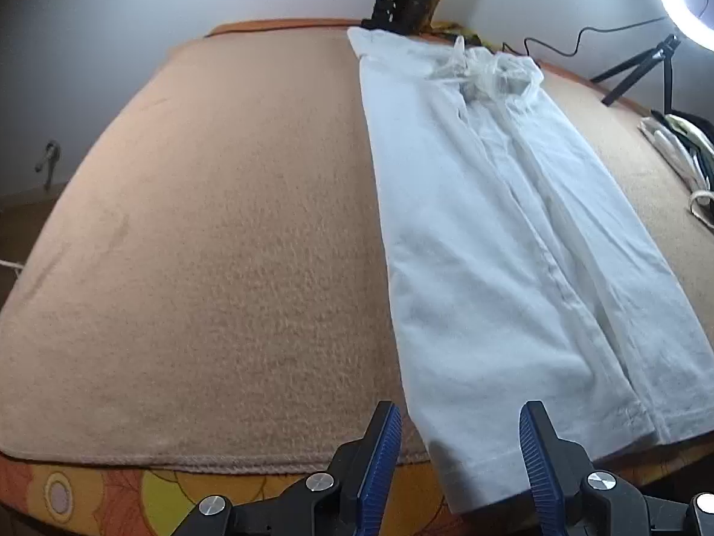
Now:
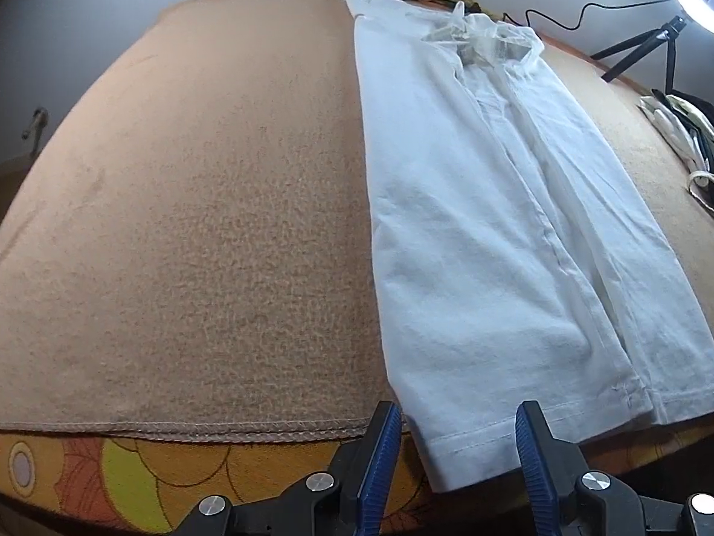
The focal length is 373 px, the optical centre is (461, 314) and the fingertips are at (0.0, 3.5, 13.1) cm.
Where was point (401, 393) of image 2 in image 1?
[421, 426]
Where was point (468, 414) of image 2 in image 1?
[482, 443]
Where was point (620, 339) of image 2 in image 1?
[622, 367]
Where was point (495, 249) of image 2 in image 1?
[502, 289]
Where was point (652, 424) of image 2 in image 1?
[655, 444]
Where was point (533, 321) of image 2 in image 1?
[540, 355]
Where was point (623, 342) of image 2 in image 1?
[625, 370]
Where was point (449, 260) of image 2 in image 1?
[460, 301]
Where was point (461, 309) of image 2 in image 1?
[473, 347]
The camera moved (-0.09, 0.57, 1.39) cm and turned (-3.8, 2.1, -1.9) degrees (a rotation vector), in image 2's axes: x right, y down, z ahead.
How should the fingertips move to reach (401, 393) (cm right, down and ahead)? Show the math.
Same point in image 1: (421, 426)
Lens distortion: small
With the camera's turn undone = (421, 426) rotated by (3.8, -2.1, 1.9) degrees = (405, 398)
Disparity in y = 398 - 393 = 5 px, too small to triangulate
Estimated depth ≈ 12.1 cm
Right of the camera = (x - centre x) · depth / focal length = (401 - 461) · 12.1 / 373 = -1.9 cm
Down from the camera = (y - centre y) · depth / focal length = (393 - 314) · 12.1 / 373 = 2.6 cm
Offset = (right, down, depth) - fingertips = (-1.9, 2.6, 12.1) - (0.0, 3.5, 13.1) = (-1.9, -0.9, -1.0) cm
Is that point where the fingertips would close? maybe
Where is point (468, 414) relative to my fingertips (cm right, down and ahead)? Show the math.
Same point in image 1: (482, 443)
Lens distortion: small
With the camera's turn undone = (482, 443) rotated by (3.8, -2.1, 1.9) degrees = (464, 416)
Disparity in x = 464 - 468 = -4 px, too small to triangulate
Estimated depth ≈ 12.4 cm
Right of the camera = (x - centre x) · depth / focal length = (468 - 461) · 12.4 / 373 = 0.2 cm
Down from the camera = (y - centre y) · depth / focal length = (414 - 314) · 12.4 / 373 = 3.3 cm
Offset = (right, down, depth) - fingertips = (0.2, 3.3, 12.4) - (0.0, 3.5, 13.1) = (0.2, -0.2, -0.7) cm
Is that point where the fingertips would close? yes
